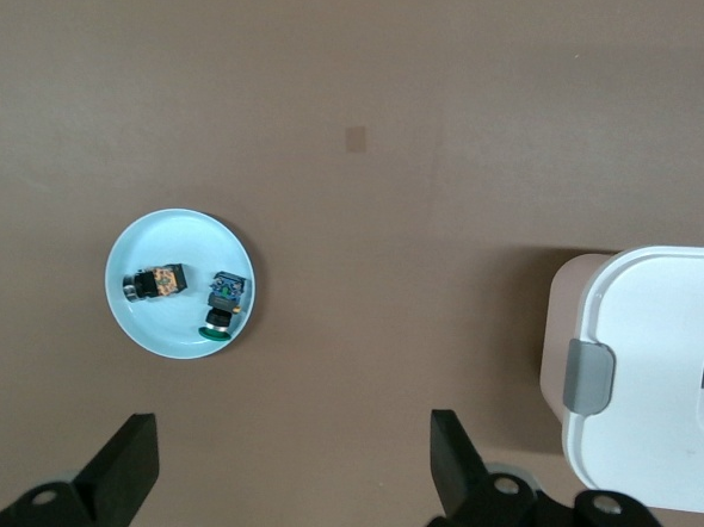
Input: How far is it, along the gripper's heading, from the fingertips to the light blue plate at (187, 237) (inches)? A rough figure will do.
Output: 16in more.
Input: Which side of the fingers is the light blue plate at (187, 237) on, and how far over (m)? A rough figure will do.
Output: My estimate is 0.16m to the left.
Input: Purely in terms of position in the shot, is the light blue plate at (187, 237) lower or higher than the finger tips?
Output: In the shot, the light blue plate at (187, 237) appears higher than the finger tips.
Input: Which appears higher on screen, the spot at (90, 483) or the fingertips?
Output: In the photo, the fingertips appear higher than the spot at (90, 483).
